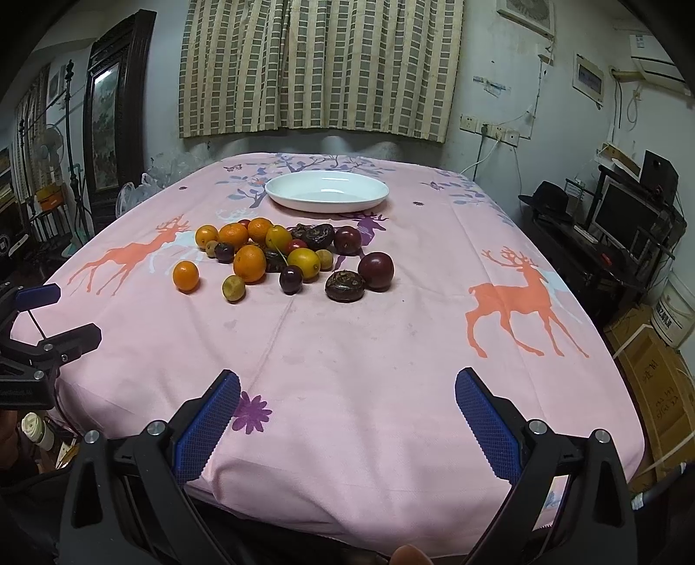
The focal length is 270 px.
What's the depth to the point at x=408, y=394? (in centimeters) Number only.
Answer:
19.6
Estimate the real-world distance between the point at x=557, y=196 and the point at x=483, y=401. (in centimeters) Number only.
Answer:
139.4
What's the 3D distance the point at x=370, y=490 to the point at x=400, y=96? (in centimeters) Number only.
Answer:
126.2
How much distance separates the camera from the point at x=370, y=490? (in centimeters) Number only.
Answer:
13.1
